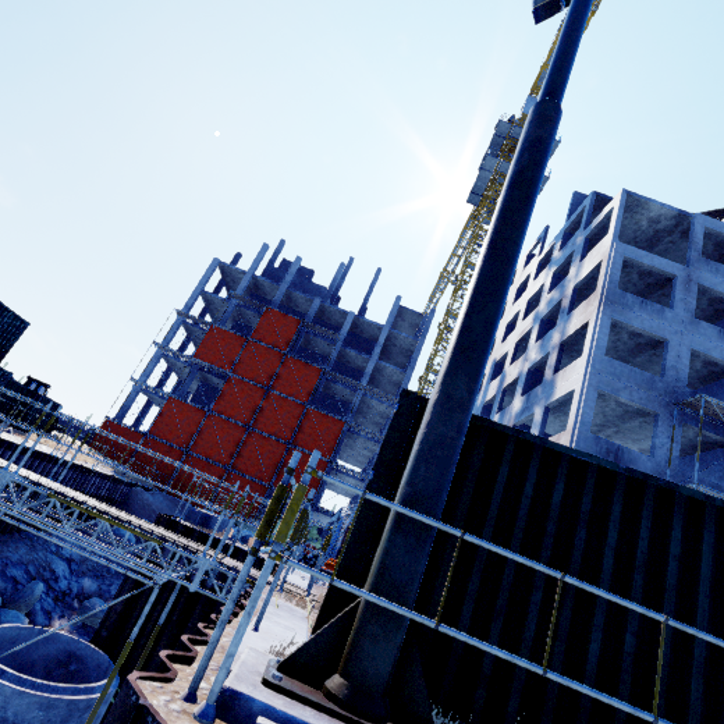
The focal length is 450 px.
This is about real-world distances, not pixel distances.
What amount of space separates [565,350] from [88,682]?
85.9 ft

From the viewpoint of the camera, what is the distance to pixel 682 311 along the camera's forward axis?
896 inches

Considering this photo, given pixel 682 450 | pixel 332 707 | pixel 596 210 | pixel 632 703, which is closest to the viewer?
pixel 332 707

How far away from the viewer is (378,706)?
2.55 metres

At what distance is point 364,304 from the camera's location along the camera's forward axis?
57.6 metres

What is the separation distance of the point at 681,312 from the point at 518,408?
9.68 m

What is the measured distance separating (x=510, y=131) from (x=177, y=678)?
46.7 meters

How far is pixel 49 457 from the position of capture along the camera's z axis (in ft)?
65.4

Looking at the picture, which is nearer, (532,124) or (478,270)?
(478,270)

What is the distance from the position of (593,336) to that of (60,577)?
27177mm

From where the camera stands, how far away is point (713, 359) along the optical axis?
72.6 ft

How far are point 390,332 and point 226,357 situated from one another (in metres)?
17.3

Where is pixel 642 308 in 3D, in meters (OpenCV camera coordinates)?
(13.91, -2.63, 22.56)

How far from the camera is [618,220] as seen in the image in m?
24.8

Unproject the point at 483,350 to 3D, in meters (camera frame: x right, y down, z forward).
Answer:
(0.95, -0.09, 3.54)

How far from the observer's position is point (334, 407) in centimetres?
4803

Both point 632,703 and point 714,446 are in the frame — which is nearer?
point 632,703

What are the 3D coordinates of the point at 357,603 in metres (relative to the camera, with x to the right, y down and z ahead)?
(-0.04, 1.58, 2.88)

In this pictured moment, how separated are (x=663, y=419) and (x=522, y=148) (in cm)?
2044

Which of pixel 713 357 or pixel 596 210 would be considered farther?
pixel 596 210

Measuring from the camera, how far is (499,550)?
8.49 feet

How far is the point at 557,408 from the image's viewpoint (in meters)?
24.8

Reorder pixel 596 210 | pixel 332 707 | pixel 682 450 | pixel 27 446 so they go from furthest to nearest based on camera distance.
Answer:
pixel 596 210
pixel 682 450
pixel 27 446
pixel 332 707
